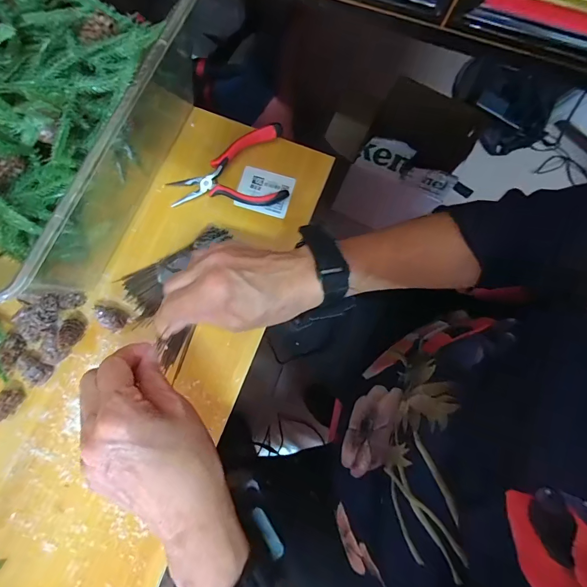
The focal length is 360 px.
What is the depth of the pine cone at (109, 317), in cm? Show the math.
Opposite edges: (95, 316), (129, 316)
Physical size parallel to the image plane ≈ 3.5 cm
Size in the image = 129 - 95 = 34 px
Distance = focal length * physical size / size in the image = 360 * 3.5 / 34 = 37.1 cm
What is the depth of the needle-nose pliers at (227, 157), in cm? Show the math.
Opposite edges: (182, 198), (287, 198)
Physical size parallel to the image plane ≈ 11.7 cm
Size in the image = 287 - 182 = 105 px
Distance = focal length * physical size / size in the image = 360 * 11.7 / 105 = 40.1 cm
